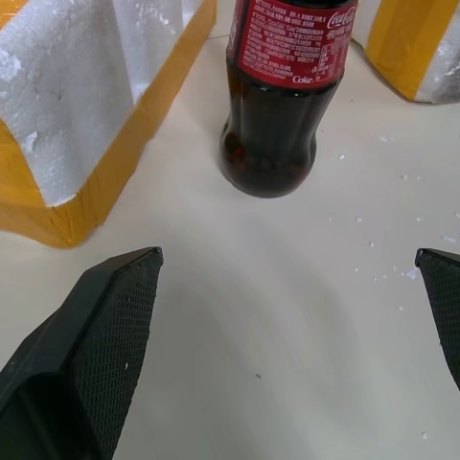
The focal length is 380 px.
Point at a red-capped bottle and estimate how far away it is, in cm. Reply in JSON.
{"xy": [287, 53], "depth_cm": 15.1}
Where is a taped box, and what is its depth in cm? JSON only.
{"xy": [65, 85], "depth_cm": 14.5}
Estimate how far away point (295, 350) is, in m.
0.175
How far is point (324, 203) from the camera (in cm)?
22.6
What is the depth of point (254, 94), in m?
0.171
